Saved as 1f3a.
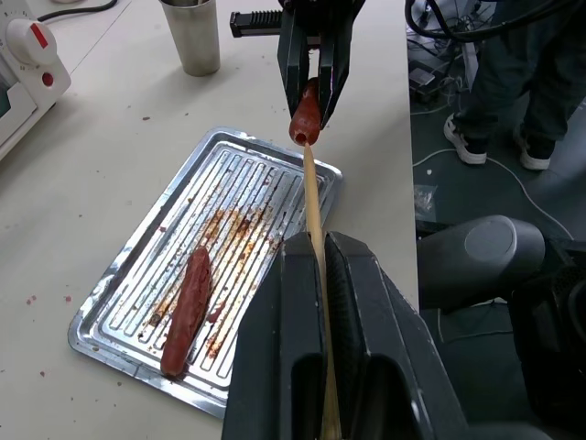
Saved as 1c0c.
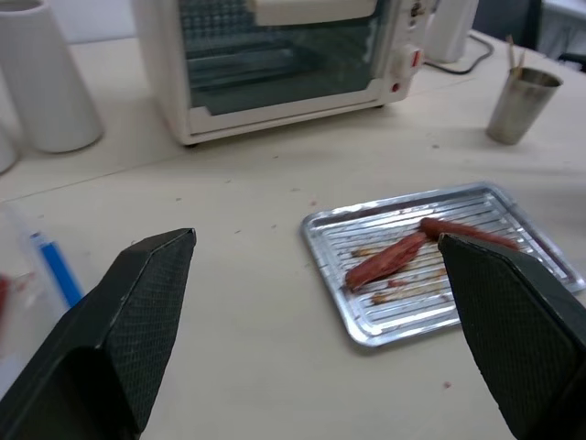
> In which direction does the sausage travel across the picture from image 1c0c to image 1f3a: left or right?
left
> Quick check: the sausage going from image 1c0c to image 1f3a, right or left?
left
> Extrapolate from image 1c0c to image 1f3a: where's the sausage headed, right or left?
left
